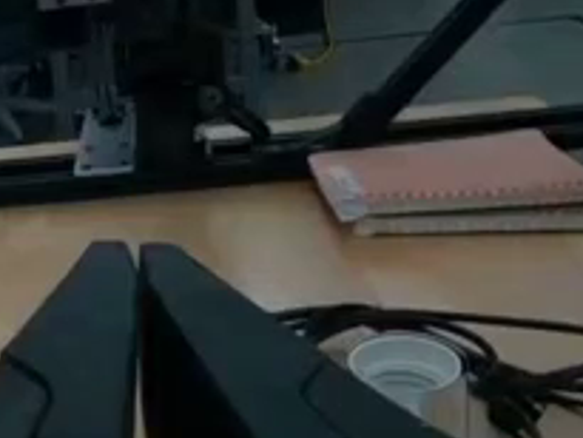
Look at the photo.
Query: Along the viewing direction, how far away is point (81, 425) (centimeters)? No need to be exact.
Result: 7
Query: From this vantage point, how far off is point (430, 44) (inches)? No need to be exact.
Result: 29
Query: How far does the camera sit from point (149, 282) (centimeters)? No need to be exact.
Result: 10
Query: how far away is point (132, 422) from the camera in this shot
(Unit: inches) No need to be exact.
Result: 3
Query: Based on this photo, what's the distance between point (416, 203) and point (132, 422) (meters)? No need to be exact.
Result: 0.58
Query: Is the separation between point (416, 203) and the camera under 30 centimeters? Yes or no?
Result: no
